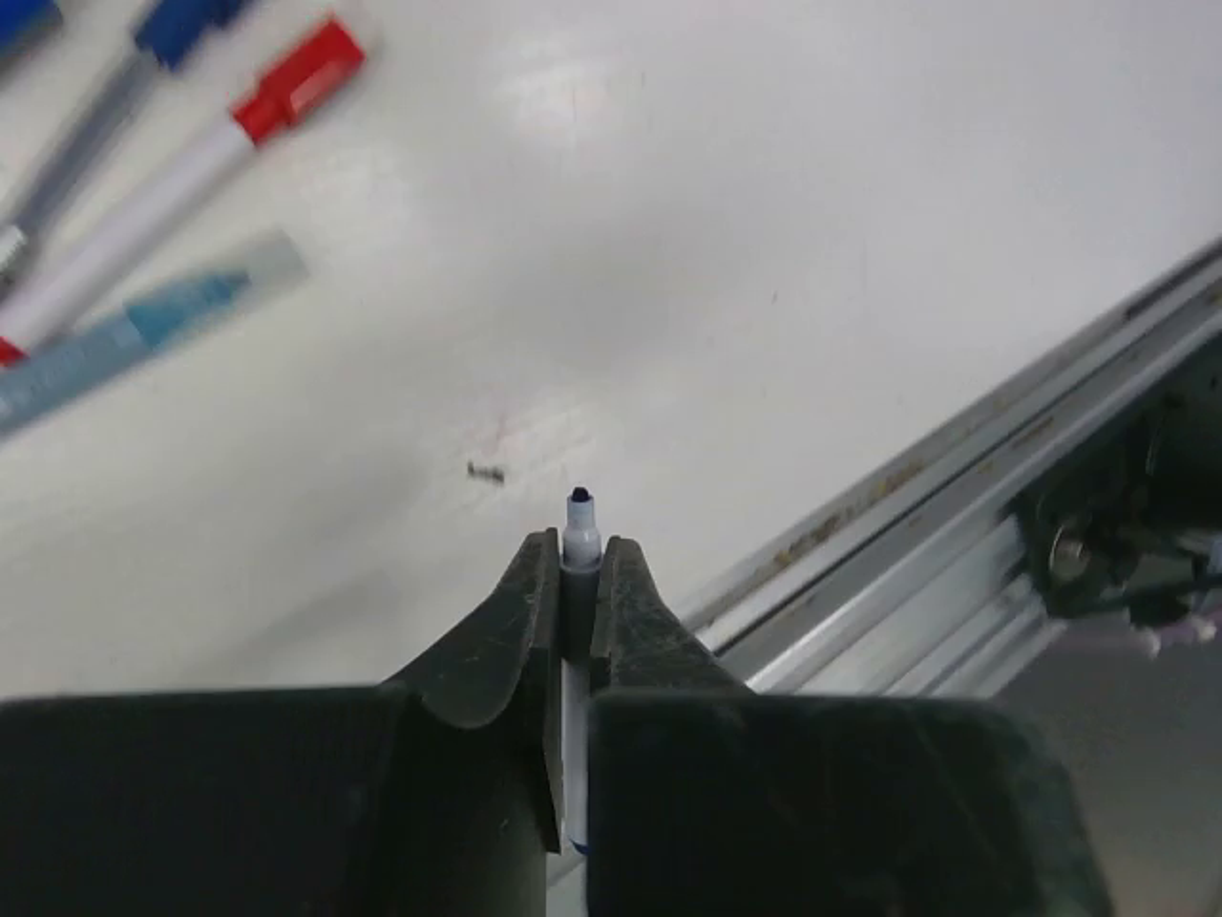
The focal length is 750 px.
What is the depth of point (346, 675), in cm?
20.0
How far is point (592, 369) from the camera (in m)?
0.22
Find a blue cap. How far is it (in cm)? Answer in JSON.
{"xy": [172, 29], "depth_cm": 15.8}
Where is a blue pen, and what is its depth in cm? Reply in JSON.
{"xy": [184, 306], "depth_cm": 16.6}
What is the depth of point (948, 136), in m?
0.28
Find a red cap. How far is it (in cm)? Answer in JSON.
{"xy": [325, 62], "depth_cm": 16.9}
